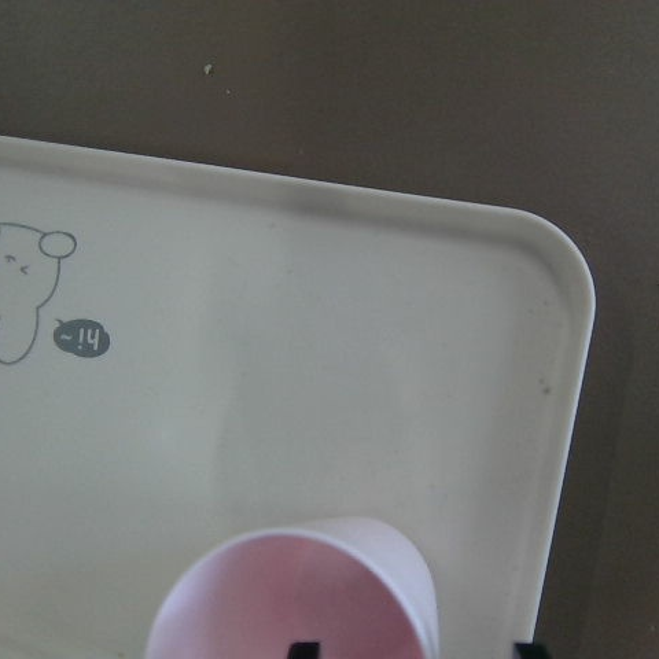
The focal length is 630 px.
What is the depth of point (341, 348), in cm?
24.7
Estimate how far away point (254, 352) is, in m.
0.255
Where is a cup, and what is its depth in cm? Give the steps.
Pixel: (293, 604)
Endpoints: (173, 588), (433, 588)
Size in the image = 433 - 173 = 260 px
True size ~ 8.9 cm
Depth = focal length * true size / size in the image = 630 * 8.9 / 260 = 21.6 cm
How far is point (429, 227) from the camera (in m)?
0.244
